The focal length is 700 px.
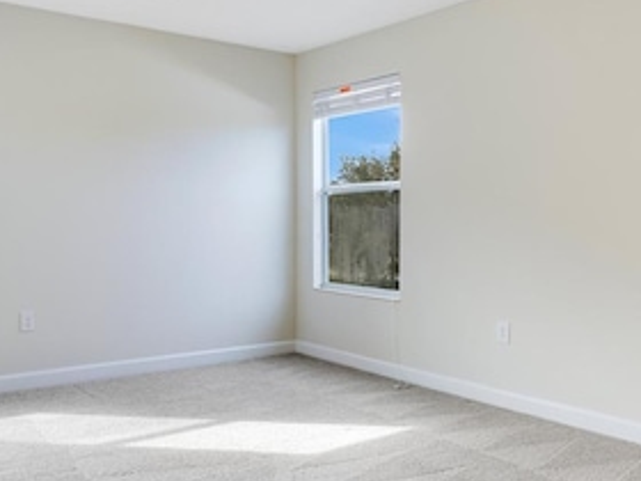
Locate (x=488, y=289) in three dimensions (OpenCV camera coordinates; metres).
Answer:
(0.96, 0.29, 4.22)

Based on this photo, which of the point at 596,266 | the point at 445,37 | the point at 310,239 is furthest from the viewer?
the point at 310,239

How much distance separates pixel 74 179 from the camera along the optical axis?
14.3 ft

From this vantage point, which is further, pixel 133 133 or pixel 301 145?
pixel 301 145

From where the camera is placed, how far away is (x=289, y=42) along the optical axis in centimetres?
515

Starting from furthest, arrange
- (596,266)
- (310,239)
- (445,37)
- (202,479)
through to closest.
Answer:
1. (310,239)
2. (445,37)
3. (596,266)
4. (202,479)

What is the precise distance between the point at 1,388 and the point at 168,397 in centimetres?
103

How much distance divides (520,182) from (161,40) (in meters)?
2.55

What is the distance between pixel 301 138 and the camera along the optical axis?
549 cm

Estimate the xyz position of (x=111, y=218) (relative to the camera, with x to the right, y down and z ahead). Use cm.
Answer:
(-141, -14, 453)

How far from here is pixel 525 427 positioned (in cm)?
375

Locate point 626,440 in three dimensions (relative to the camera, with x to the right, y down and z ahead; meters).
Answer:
(1.46, 0.97, 3.57)

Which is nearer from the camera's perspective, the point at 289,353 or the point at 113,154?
the point at 113,154

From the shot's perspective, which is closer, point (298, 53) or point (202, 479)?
point (202, 479)

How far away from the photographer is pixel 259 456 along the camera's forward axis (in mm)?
3155

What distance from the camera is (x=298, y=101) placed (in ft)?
18.1

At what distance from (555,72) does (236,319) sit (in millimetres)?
2710

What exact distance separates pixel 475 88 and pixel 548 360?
1.61 meters

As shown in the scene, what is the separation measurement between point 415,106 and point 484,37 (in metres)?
0.61

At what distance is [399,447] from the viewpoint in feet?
11.0

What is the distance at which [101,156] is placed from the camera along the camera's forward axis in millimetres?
4478

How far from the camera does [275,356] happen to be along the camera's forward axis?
5361 mm

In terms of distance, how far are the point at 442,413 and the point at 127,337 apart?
6.90 feet
